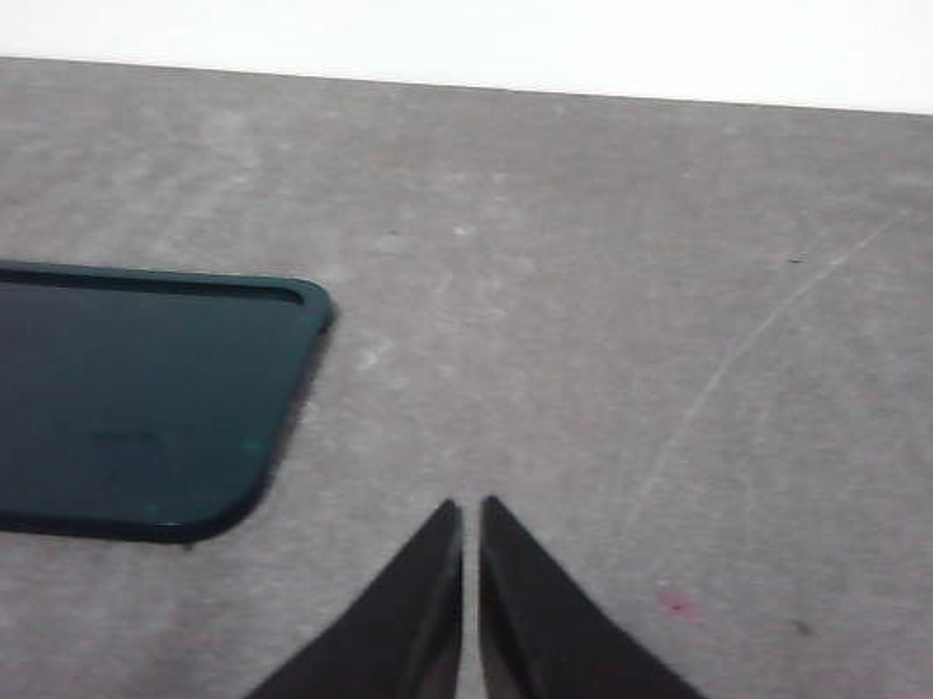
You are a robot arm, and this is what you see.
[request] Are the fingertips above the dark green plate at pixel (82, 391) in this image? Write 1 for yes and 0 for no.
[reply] 0
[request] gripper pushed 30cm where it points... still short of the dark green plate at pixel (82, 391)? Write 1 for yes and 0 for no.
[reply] 0
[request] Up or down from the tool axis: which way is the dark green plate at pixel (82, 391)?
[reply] down
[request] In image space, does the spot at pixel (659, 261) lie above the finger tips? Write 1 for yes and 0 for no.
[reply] 1
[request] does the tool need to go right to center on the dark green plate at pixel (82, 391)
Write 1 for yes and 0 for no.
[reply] 0
